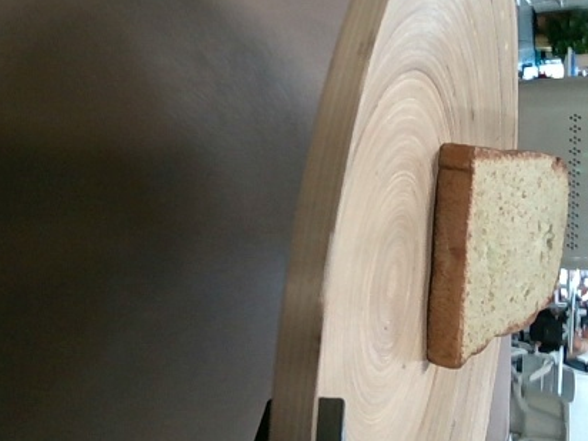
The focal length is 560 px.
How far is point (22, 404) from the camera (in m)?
0.170
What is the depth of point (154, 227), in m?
0.222
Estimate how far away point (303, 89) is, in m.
0.337
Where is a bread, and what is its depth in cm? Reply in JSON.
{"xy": [501, 200], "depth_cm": 29.6}
